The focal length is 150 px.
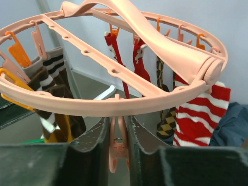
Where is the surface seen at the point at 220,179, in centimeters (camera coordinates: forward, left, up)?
(3.0, -1.9, -1.7)

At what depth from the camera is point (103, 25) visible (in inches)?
23.43

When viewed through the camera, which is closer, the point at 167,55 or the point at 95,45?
the point at 167,55

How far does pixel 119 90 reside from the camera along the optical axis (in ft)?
2.42

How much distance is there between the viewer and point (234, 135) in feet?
1.38

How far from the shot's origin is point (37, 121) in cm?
64.1

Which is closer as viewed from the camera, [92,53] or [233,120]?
[92,53]

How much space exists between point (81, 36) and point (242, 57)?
2.055 feet

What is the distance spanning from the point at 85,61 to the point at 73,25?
190 millimetres

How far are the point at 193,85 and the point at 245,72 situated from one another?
396 millimetres

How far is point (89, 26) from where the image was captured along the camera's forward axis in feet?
2.11

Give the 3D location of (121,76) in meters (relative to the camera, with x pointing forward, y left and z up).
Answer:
(0.136, 0.003, 0.016)

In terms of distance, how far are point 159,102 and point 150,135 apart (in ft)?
0.11

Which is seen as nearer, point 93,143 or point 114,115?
point 93,143

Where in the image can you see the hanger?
(93, 103)

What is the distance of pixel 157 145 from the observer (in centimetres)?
7.2

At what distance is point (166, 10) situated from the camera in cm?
43.2

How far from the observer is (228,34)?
38.2 centimetres

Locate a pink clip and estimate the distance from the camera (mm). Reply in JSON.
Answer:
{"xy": [117, 153], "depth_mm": 119}
